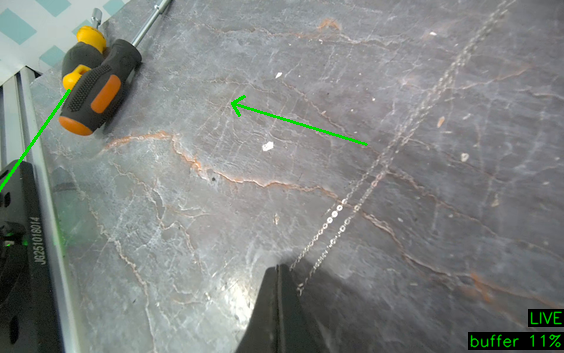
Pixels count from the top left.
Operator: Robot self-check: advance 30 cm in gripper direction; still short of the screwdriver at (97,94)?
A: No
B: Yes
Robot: A: No
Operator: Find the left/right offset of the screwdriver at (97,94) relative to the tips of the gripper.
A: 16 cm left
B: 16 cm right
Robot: A: 16 cm left
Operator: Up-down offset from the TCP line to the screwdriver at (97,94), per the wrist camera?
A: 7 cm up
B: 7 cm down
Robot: A: 7 cm up
